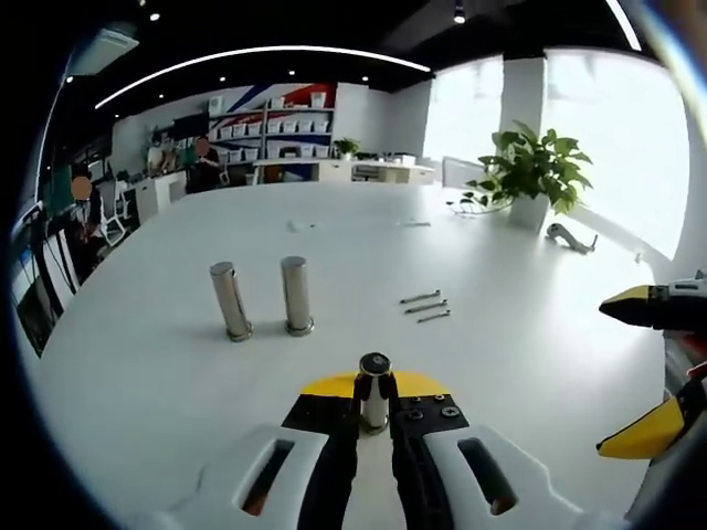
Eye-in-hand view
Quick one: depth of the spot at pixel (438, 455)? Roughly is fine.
The camera is 46mm from the spot at pixel (438, 455).

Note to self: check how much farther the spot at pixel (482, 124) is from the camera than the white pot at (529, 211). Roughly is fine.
Estimated 2049mm.

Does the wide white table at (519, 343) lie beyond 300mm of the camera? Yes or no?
No.

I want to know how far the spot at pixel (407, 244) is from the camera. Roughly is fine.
382mm from the camera.

